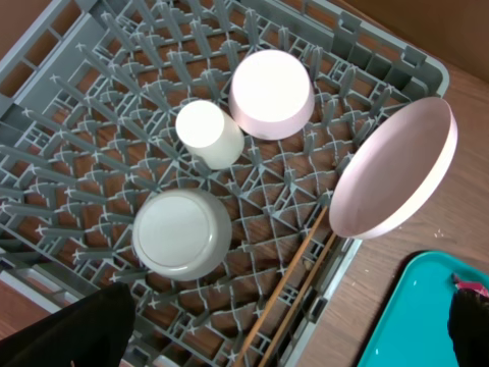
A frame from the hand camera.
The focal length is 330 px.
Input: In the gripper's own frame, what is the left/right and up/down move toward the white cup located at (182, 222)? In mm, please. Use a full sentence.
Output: Aligning the claw with the white cup located at (182, 222) in the end effector's frame takes 126 millimetres left and 133 millimetres down.
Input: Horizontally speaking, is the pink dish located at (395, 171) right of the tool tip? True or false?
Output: True.
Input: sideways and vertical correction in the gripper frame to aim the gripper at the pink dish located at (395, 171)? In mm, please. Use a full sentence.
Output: Aligning the claw with the pink dish located at (395, 171) in the gripper's frame takes 120 millimetres right and 85 millimetres down.
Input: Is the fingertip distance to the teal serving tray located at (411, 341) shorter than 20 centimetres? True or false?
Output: False.
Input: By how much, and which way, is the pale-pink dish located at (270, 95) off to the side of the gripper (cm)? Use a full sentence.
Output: The lateral shift required before the jaws line up with the pale-pink dish located at (270, 95) is 2.9 centimetres left.
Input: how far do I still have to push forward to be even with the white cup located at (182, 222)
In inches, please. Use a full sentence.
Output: The remaining forward travel before the fingers are even with the white cup located at (182, 222) is 9.8 inches.
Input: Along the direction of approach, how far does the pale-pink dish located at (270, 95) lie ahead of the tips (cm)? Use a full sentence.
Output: The pale-pink dish located at (270, 95) lies ahead of the gripper tips, along the gripper axis, by 34.9 centimetres.
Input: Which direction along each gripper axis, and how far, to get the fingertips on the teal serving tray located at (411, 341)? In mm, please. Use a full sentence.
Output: The TCP reaches the teal serving tray located at (411, 341) after a tool-frame translation of 162 millimetres right, 320 millimetres down and 241 millimetres forward.
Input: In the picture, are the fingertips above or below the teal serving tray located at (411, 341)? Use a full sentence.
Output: The fingertips appear above the teal serving tray located at (411, 341) in the picture.
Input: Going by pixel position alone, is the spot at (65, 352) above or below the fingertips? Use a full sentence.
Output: In the camera image, the spot at (65, 352) is below the fingertips.
